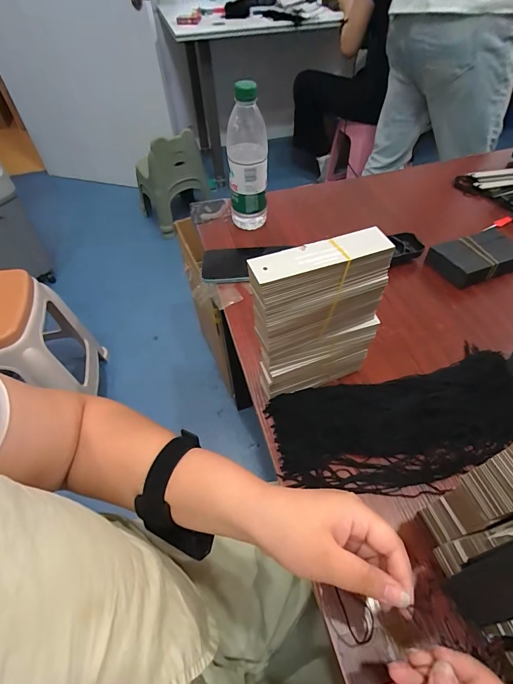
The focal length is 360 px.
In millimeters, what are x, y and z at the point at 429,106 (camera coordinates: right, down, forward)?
(553, -754, 1114)

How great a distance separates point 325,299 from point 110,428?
0.234 meters

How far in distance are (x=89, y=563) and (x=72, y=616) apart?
0.089 feet

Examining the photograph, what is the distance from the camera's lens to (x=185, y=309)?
1.412 metres

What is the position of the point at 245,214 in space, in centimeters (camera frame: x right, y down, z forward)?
(-1.9, -22.5, 63.1)

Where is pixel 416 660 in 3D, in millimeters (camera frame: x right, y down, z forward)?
(101, 199, 236)

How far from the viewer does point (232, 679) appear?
14.59 inches

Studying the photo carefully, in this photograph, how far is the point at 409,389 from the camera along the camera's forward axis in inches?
16.90

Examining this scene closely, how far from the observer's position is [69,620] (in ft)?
0.631

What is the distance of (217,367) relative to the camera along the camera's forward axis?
49.76 inches

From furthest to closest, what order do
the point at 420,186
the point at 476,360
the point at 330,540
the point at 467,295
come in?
the point at 420,186, the point at 467,295, the point at 476,360, the point at 330,540

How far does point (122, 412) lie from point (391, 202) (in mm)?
658

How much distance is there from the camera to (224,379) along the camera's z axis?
49.26 inches

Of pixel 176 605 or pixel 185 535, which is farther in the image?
pixel 185 535

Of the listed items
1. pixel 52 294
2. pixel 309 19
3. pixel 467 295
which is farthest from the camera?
pixel 309 19

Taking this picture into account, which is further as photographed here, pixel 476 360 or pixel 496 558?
pixel 476 360

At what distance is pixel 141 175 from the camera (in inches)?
67.39

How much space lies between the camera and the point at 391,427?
40.2 centimetres

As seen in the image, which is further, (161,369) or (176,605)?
(161,369)

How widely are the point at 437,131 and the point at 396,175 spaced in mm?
658

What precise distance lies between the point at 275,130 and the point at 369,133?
0.958 m

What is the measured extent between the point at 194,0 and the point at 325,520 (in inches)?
82.56

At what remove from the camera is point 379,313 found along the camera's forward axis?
0.506m
